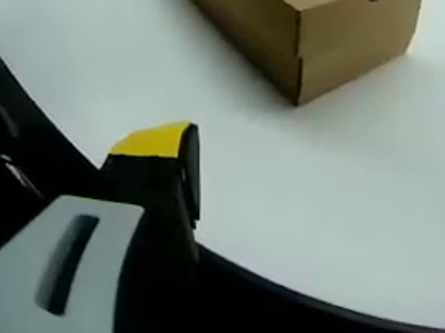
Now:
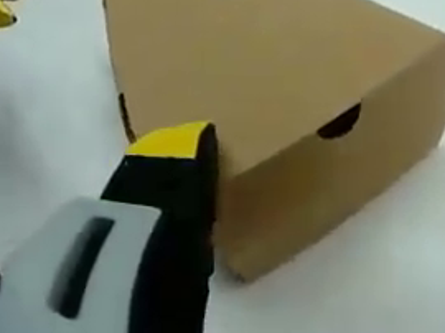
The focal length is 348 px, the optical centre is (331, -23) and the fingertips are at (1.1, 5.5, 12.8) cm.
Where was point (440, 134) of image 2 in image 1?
[408, 43]
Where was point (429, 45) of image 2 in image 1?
out of view
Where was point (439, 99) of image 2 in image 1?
[411, 15]
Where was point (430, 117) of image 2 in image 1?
[406, 27]
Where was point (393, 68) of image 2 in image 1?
out of view
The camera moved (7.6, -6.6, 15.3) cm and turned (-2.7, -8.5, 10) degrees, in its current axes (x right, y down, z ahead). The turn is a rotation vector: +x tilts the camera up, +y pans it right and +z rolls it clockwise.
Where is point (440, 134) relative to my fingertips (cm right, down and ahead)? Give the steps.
Match in image 1: (408, 43)
Lens distortion: too large to triangulate
Estimated depth ≈ 20.3 cm
Right of the camera ≈ 7.2 cm
Down from the camera ≈ 10.3 cm
From the fingertips = (right, down, depth) - fingertips = (7.2, 10.3, 20.3) - (1.1, 5.5, 12.8) = (6.1, 4.8, 7.5) cm
Is that point where the fingertips would close? no
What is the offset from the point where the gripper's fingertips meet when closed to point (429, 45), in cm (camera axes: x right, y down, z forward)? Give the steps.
Match in image 1: out of view, so can't triangulate
Estimated depth ≈ 16.6 cm
Right of the camera ≈ 4.9 cm
Down from the camera ≈ 3.4 cm
From the fingertips = (right, down, depth) - fingertips = (4.9, 3.4, 16.6) - (1.1, 5.5, 12.8) = (3.8, -2.1, 3.8) cm
Is that point where the fingertips would close? no
